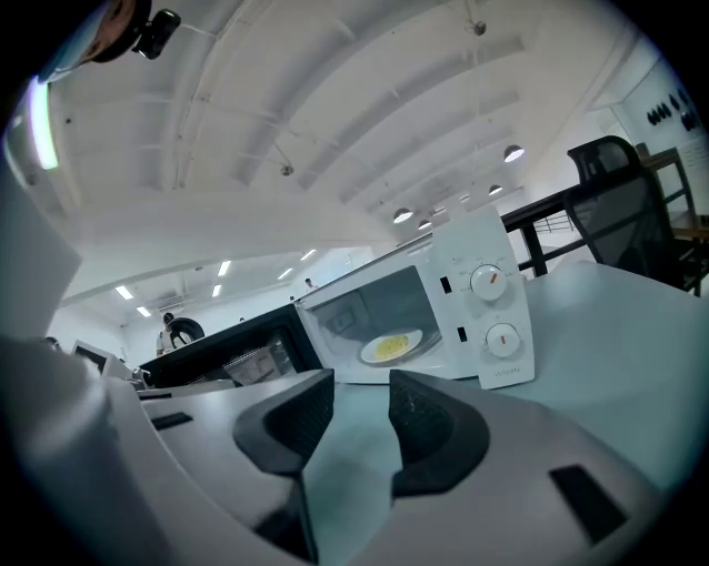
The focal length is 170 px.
For this image, determine the depth of the point at (286, 180). Roughly is fine. Answer: As far as I can tell, the point at (286, 180) is 303 cm from the camera.
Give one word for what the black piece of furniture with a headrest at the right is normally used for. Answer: Sitting
Work out how far the plate at (390, 347) is from the camera's viewpoint. Roughly is fine. Answer: The plate at (390, 347) sits 37 cm from the camera.
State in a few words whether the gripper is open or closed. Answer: It is open.
I want to know how far the point at (248, 151) is from the camera. Roughly is fine. Answer: From the lens, the point at (248, 151) is about 204 cm away.
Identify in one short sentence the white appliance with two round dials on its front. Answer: It is a microwave oven.
